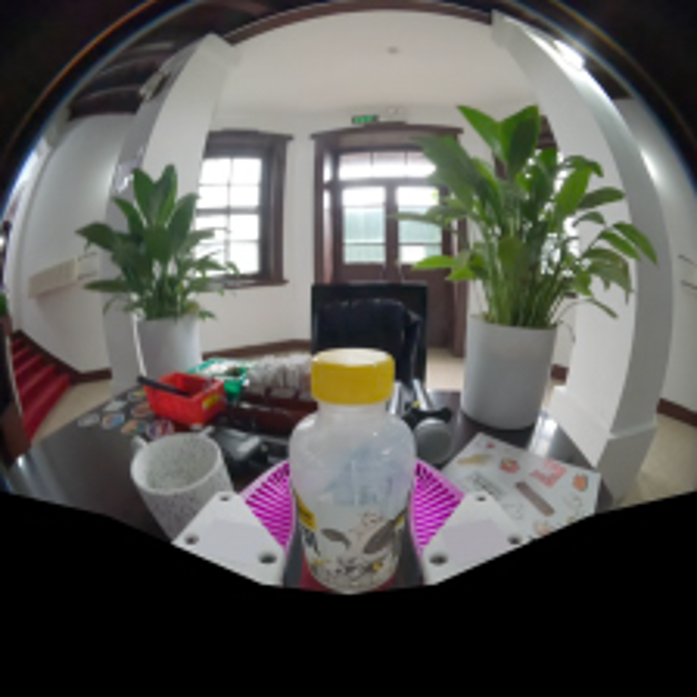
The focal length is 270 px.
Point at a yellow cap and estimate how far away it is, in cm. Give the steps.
Location: (340, 374)
Edge pixels: (312, 376), (393, 376)
Apparent span = 393 − 312 = 81 px
Real span ≈ 3.1 cm
Depth = focal length × real span / apparent span = 270 × 3.1 / 81 = 10.3 cm
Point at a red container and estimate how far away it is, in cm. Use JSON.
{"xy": [206, 396], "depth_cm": 38.8}
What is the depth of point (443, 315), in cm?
343.0
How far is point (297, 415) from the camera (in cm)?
35.8
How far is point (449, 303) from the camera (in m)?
3.358
